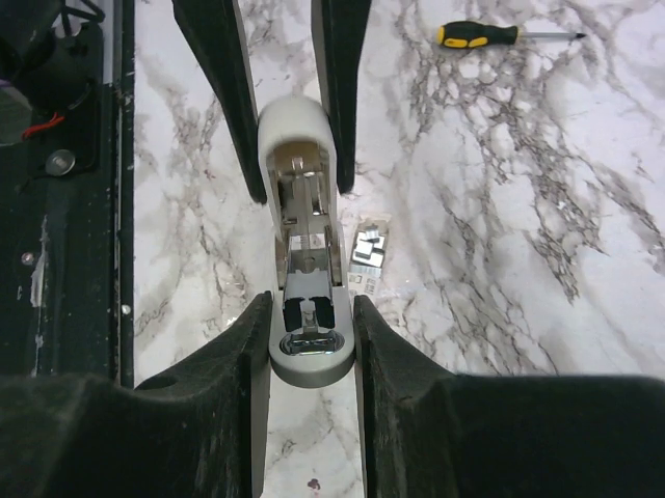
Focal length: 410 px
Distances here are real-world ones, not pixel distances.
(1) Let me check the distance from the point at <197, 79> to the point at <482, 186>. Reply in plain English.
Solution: As the crow flies, the point at <197, 79> to the point at <482, 186> is 0.322 m.
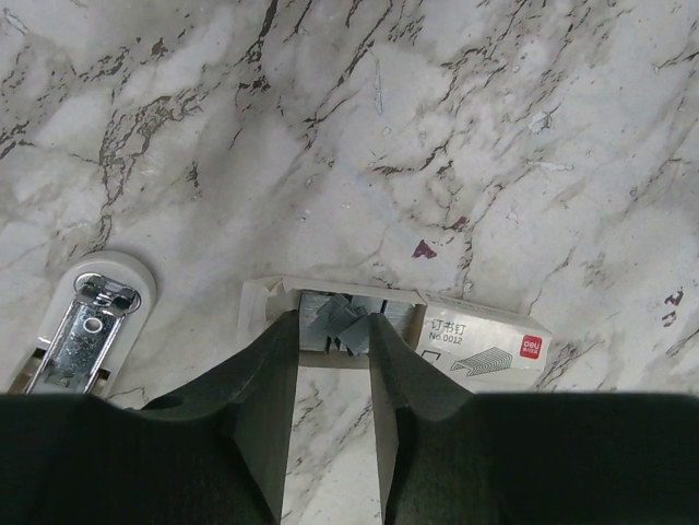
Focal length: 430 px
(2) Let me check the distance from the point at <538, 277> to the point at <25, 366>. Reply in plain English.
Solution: As the crow flies, the point at <538, 277> to the point at <25, 366> is 0.190 m.
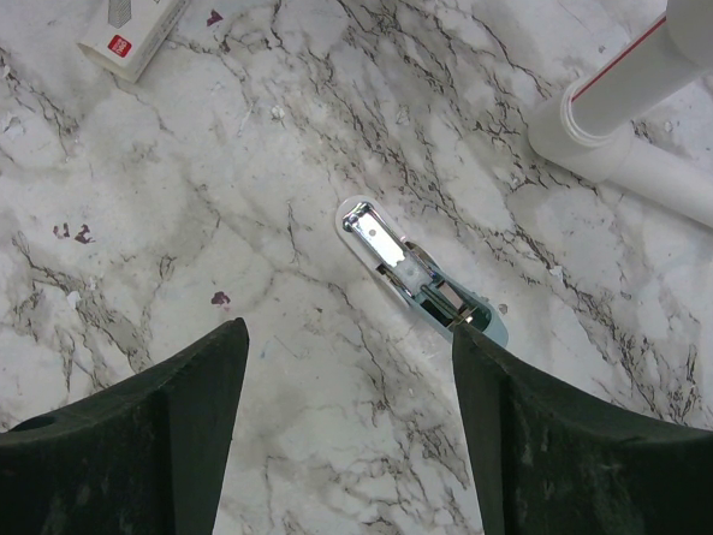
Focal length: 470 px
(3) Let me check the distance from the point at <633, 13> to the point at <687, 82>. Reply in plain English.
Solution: As the crow flies, the point at <633, 13> to the point at <687, 82> is 0.149 m.
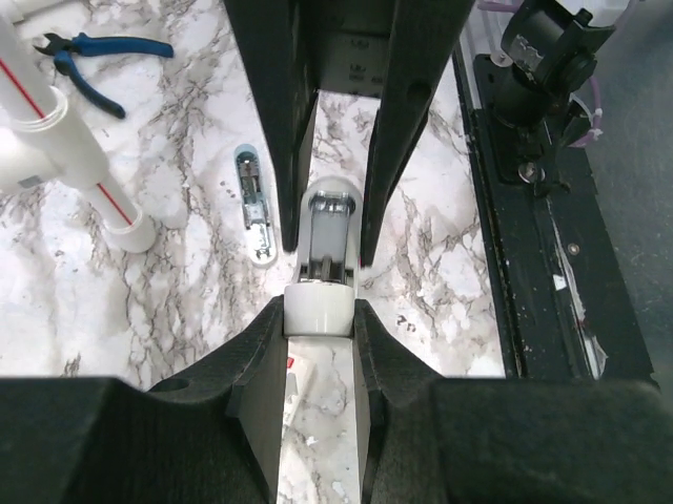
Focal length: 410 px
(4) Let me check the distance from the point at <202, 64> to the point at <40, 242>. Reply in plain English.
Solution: As the crow flies, the point at <202, 64> to the point at <40, 242> is 0.275 m.
